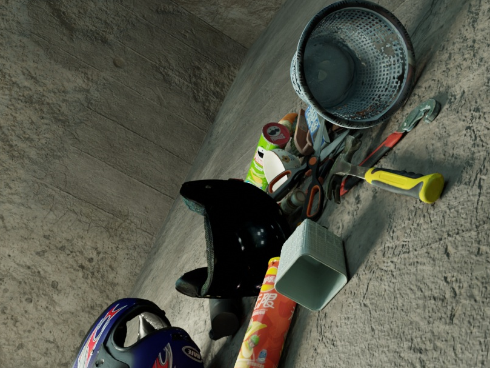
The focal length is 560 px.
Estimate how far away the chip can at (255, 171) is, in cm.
143.6
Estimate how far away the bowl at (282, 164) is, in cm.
132.9
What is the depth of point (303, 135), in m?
1.337
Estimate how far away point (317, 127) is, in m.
1.278
